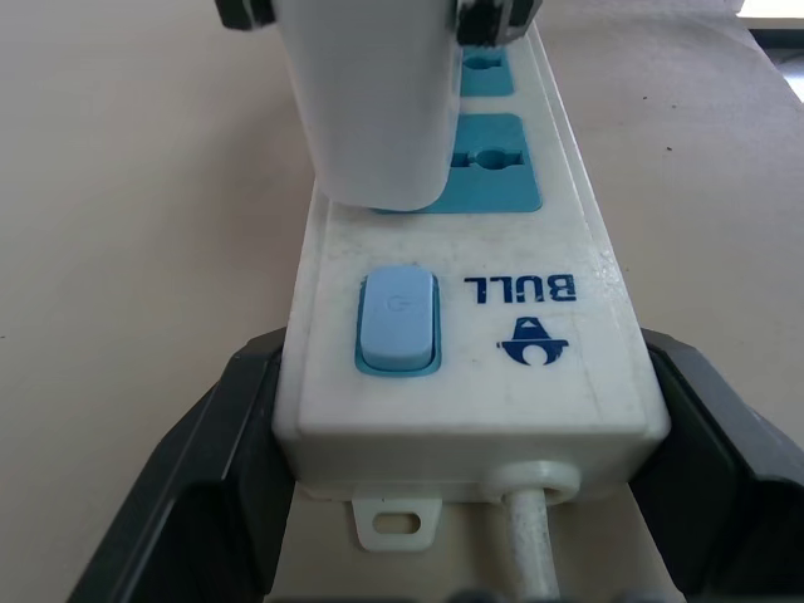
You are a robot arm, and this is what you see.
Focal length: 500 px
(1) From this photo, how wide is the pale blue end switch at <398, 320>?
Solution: 1.1 cm
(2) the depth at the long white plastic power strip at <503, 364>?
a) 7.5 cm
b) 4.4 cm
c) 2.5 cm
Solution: a
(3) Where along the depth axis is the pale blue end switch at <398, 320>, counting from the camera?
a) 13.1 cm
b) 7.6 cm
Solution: b
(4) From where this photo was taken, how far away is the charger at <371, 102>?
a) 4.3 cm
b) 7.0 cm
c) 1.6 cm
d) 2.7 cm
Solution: b
